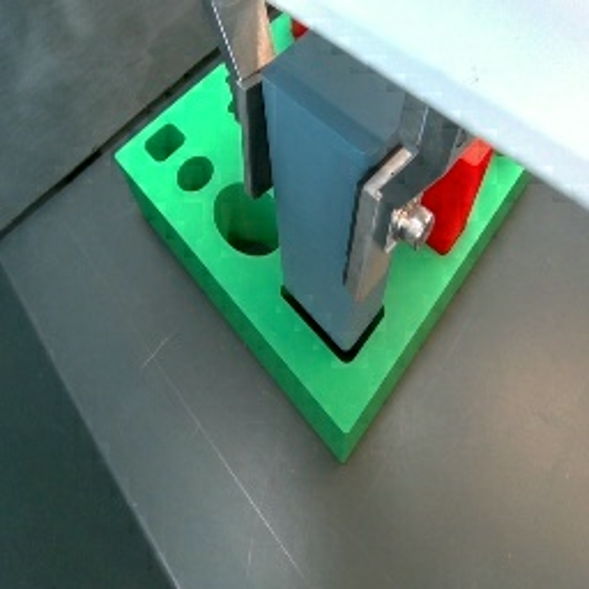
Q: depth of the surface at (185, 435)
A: roughly 231mm
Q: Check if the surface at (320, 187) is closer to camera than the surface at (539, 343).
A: yes
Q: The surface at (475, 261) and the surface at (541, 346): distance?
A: roughly 58mm
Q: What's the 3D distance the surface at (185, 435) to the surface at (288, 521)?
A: roughly 77mm
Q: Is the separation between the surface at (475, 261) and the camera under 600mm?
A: yes
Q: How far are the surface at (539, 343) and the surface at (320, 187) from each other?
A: roughly 186mm
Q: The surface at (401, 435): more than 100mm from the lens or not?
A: yes
